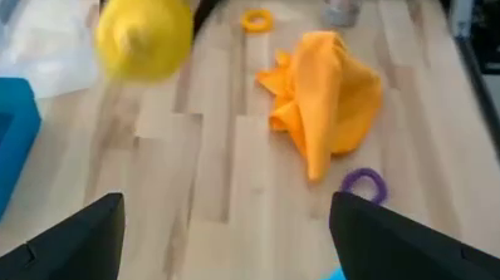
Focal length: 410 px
For the next grasp on the cloth at x=324, y=87, shift left or shift right?
Answer:
right
How far does the arm still need to advance before the fingertips are even with the cloth at x=324, y=87?
Answer:
roughly 33.8cm
